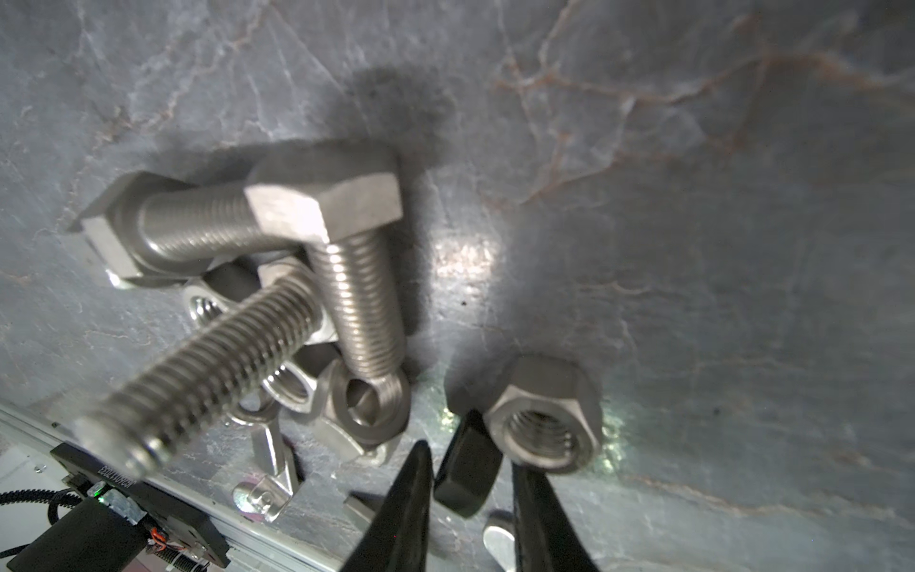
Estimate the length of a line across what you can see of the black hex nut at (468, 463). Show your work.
True size ~ 1.6 cm
Edges: (445, 453), (497, 476)
Apparent size = sqrt((497 - 445)**2 + (476 - 453)**2) = 57 px
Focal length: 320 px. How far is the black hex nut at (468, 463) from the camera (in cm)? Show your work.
Depth = focal length * true size / apparent size = 320 * 1.6 / 57 = 9.0 cm
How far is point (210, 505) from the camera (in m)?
0.246
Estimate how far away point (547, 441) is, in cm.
7.7
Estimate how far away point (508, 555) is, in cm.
11.3
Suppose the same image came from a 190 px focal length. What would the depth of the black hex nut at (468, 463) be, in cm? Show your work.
Depth = focal length * true size / apparent size = 190 * 1.6 / 57 = 5.3 cm
